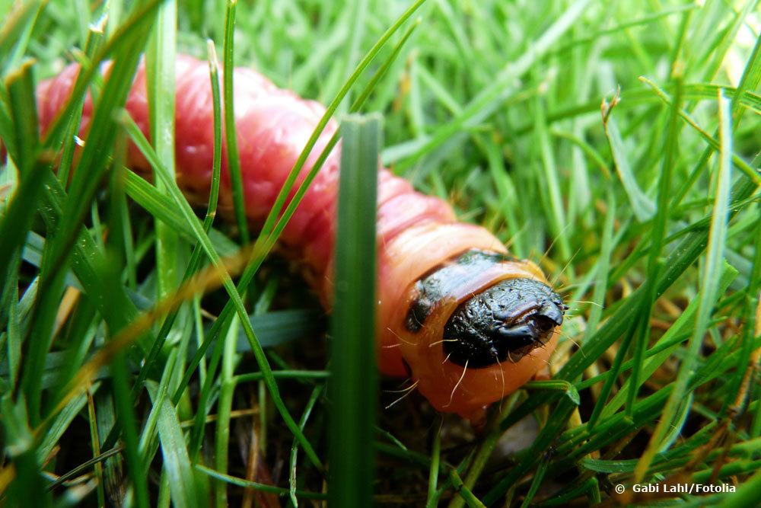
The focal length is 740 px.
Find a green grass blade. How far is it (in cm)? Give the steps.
Pixel: (708, 284)
Edges: (641, 479), (729, 101)
Apparent size = √((729 − 641)² + (479 − 101)²) = 388 px
Physical size ≈ 2.9 cm
Distance = focal length × physical size ÷ apparent size = 740 × 2.9 ÷ 388 = 5.5 cm
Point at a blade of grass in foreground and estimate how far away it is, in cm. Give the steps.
Pixel: (301, 189)
Edges: (173, 399), (420, 0)
Apparent size = √((420 − 173)² + (399 − 0)²) = 469 px
Physical size ≈ 3.9 cm
Distance = focal length × physical size ÷ apparent size = 740 × 3.9 ÷ 469 = 6.2 cm
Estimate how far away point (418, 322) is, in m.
0.070
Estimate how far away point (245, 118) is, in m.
0.085
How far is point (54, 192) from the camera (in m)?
0.060
